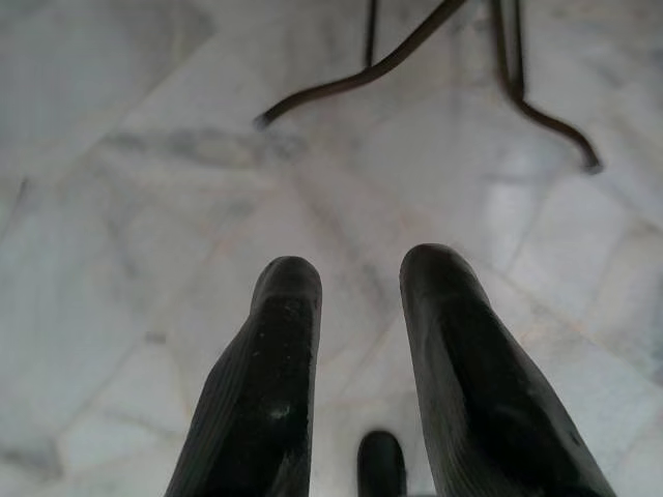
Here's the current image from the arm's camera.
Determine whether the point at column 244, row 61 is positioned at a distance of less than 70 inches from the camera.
Yes.

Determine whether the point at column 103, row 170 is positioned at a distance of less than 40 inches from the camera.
Yes.

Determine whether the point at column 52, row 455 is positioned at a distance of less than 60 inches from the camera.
Yes.

